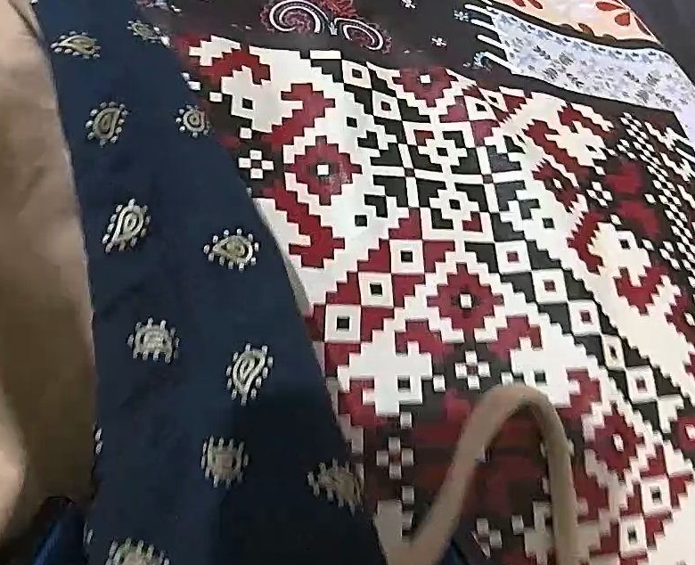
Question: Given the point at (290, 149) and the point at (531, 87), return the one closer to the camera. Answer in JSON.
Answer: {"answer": "point at (290, 149)"}

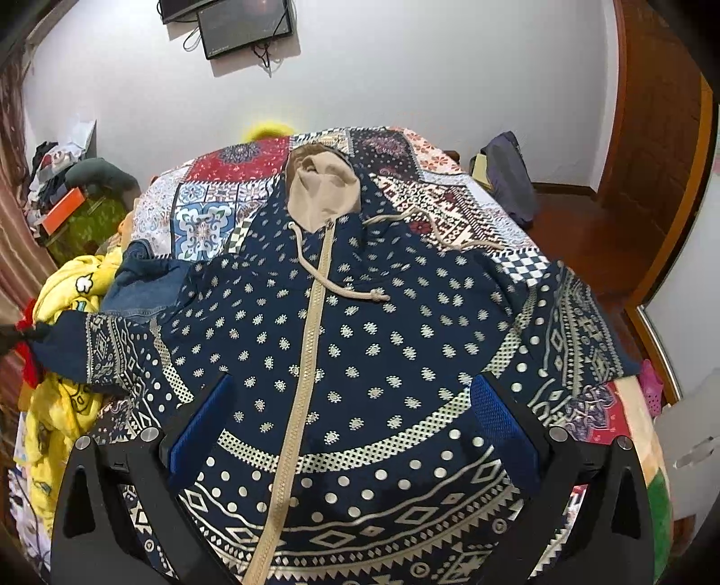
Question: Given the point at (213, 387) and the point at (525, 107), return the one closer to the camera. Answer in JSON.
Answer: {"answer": "point at (213, 387)"}

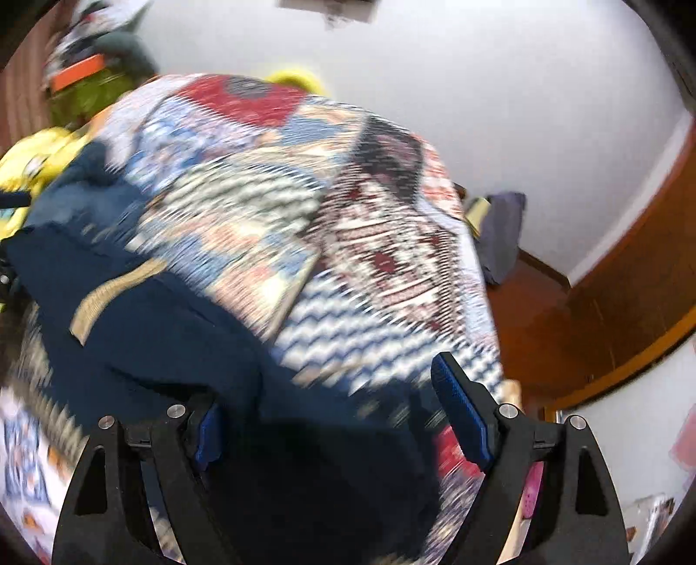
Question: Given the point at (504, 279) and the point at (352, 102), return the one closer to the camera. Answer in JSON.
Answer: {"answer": "point at (352, 102)"}

